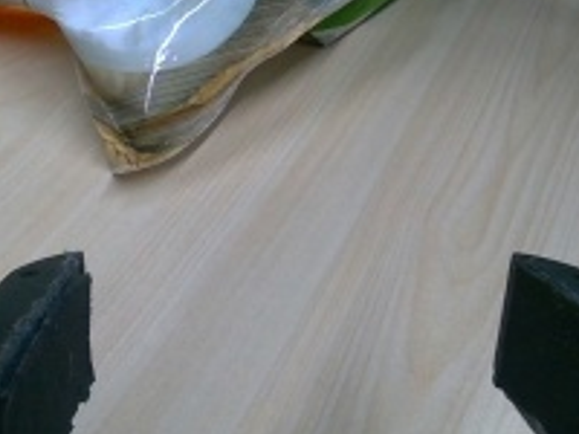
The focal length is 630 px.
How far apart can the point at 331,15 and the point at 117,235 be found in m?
0.132

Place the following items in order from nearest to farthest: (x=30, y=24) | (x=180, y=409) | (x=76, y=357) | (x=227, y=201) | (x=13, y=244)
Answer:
1. (x=76, y=357)
2. (x=180, y=409)
3. (x=13, y=244)
4. (x=227, y=201)
5. (x=30, y=24)

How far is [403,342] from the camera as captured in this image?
181 millimetres

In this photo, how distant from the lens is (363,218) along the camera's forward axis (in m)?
0.210

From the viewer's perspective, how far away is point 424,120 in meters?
0.247

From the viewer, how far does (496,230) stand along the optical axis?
21.3 centimetres

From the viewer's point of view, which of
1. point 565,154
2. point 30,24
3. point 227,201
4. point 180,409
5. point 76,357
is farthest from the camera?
point 30,24

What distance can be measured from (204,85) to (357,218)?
0.067 metres

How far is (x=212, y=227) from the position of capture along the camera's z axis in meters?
0.201

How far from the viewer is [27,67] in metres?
0.245

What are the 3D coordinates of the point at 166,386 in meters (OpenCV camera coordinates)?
(-0.033, 0.045, 0.164)

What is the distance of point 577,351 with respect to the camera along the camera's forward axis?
0.282ft

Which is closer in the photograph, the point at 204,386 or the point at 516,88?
the point at 204,386

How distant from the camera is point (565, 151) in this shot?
9.55 inches

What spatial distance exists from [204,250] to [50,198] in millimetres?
55

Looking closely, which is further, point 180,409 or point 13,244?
point 13,244

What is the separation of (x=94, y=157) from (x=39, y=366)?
0.153 m

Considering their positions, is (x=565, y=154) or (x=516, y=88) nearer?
(x=565, y=154)

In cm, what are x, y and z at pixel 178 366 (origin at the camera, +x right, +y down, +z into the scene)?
(-3.1, 4.1, 16.8)

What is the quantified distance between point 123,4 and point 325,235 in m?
0.103

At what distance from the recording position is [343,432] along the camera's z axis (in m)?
0.161

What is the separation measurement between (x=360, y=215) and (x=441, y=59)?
10.0cm

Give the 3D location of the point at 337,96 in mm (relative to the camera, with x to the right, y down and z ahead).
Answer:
(18, -46, 251)
